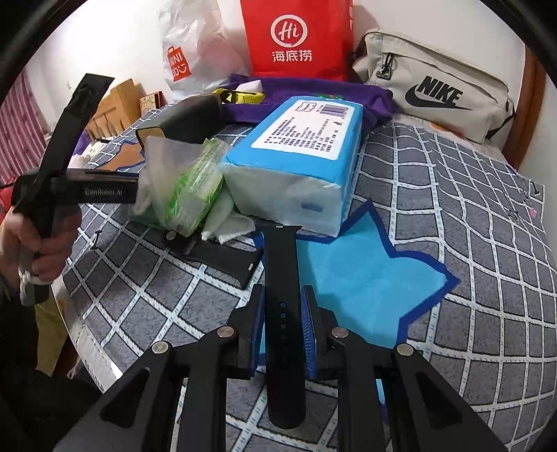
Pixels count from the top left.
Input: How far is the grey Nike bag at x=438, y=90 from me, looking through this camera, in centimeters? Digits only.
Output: 24.8
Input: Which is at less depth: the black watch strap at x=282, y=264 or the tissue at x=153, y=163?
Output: black watch strap
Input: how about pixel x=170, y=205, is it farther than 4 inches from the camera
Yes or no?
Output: Yes.
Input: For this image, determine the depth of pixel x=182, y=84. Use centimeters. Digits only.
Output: 41.3
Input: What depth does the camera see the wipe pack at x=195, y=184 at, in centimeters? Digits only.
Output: 14.5
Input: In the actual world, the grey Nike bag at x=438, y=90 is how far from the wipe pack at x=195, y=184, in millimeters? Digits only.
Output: 436
